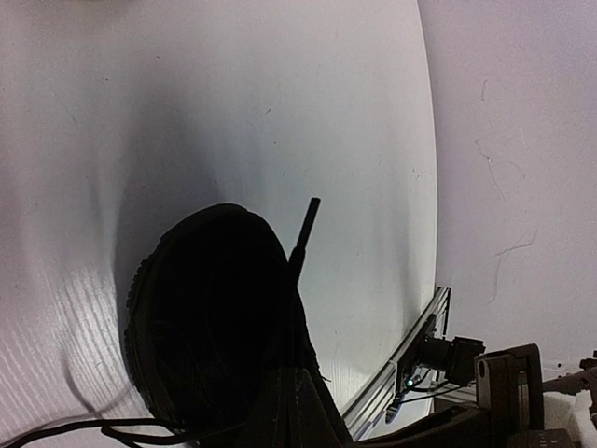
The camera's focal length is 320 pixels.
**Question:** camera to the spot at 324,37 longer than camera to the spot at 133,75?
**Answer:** Yes

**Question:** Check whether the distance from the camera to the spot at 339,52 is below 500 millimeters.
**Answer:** Yes

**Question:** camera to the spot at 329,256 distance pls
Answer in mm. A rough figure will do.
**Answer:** 310

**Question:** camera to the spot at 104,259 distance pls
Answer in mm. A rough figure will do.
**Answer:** 146

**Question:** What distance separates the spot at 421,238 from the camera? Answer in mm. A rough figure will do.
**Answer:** 543

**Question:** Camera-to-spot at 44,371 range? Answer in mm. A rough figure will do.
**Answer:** 117

